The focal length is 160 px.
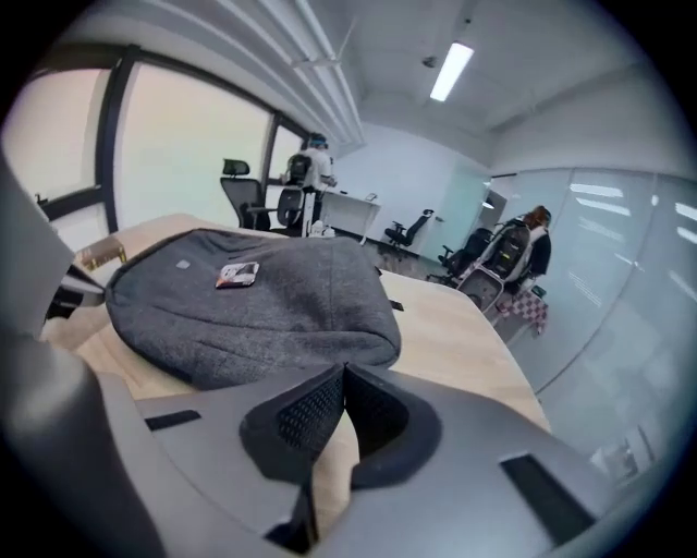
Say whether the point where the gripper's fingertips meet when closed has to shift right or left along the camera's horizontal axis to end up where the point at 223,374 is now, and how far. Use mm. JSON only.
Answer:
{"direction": "left", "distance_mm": 91}

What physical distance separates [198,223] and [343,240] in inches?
24.61

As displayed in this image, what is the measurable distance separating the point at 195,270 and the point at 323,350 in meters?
0.265

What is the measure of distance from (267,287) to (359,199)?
3.204 m

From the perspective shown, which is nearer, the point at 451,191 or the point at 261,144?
the point at 261,144

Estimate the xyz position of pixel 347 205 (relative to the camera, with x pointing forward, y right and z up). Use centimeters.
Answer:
(317.6, 0.5, 159.0)

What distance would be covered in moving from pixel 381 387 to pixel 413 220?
3585 mm

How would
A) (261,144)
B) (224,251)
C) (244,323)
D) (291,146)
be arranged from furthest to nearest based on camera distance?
(291,146)
(261,144)
(224,251)
(244,323)

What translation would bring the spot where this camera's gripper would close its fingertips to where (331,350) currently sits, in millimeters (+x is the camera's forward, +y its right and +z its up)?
(30, -7, -5)

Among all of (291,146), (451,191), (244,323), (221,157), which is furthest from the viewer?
(451,191)

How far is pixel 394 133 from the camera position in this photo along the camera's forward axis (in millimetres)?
2471

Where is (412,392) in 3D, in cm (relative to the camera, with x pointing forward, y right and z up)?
(6.2, 2.8, -4.8)

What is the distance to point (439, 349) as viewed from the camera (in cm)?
26.6

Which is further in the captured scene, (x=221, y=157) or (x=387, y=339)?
(x=221, y=157)

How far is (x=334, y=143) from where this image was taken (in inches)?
97.32

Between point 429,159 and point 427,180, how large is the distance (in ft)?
1.378

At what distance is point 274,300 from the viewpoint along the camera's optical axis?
196 mm

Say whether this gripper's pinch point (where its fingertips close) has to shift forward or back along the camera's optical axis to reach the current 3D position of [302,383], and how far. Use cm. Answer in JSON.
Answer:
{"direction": "back", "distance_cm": 3.3}

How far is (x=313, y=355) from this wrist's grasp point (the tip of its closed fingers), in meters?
0.037

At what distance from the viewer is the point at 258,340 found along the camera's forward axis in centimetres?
13.9

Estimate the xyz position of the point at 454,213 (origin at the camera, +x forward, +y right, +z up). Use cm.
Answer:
(286.2, 217.7, 143.0)

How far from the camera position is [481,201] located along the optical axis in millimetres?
2612

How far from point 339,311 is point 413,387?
0.346ft

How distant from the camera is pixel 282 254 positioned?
9.23 inches

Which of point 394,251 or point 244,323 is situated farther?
point 394,251

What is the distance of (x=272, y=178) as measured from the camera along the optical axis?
1.859 meters

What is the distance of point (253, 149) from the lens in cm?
136.3
